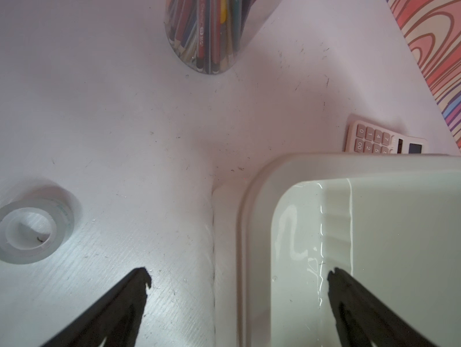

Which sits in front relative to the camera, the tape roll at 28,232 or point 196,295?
the tape roll at 28,232

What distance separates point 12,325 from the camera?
6.6 in

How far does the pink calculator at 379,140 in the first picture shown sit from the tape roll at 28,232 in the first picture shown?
17.2 in

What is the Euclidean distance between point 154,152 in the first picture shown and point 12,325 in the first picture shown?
6.8 in

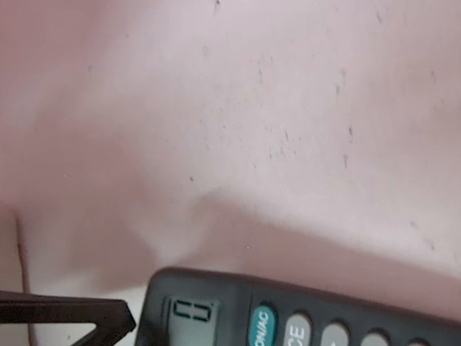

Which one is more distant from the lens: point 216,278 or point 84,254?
point 84,254

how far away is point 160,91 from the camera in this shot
9.5 in

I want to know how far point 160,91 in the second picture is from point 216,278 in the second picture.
4.1 in

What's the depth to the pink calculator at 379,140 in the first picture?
11.8 in

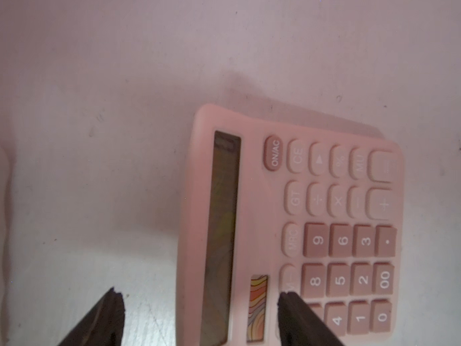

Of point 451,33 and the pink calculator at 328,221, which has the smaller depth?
the pink calculator at 328,221

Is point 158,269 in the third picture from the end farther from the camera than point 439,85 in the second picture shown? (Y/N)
Y

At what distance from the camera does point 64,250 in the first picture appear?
7.0 in

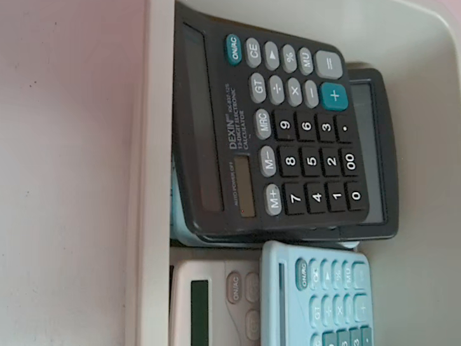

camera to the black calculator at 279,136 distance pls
10.4 in

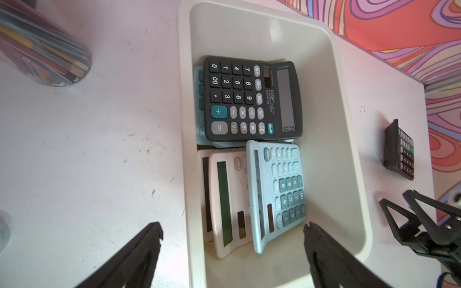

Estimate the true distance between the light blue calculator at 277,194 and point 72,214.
11.1 in

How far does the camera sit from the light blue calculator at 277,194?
8.8 in

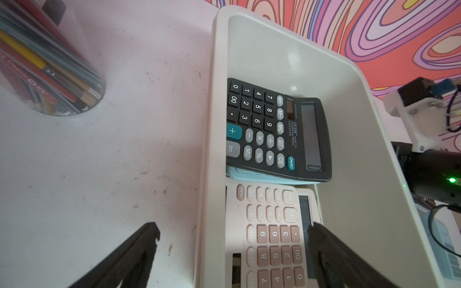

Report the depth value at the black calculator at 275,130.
8.4 in

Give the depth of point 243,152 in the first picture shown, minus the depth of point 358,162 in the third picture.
3.8 in

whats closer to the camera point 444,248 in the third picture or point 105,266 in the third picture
point 105,266 in the third picture

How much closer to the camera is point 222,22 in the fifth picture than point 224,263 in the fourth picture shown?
2.5 in

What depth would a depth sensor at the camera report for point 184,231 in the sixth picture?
8.1 in

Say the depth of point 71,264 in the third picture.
4.8 in

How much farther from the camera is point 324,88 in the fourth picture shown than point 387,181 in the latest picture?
3.4 in

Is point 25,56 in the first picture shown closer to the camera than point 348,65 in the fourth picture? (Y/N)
Y

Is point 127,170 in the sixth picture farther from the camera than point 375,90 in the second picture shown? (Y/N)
Y

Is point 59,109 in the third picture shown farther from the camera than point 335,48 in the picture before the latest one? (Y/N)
N

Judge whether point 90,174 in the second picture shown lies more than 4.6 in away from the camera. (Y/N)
Y

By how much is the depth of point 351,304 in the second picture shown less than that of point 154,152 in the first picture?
1.9 in

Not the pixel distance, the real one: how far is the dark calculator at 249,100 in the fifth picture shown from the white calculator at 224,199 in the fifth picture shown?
5.4 in

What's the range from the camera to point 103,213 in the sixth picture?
7.1 in

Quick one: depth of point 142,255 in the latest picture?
3.3 in

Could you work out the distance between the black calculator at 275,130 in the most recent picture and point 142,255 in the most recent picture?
7.1 in

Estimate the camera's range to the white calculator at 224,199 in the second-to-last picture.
8.3 in

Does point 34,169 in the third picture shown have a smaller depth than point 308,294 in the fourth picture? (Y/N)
Y

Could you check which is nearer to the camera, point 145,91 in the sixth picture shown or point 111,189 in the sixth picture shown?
point 111,189 in the sixth picture shown

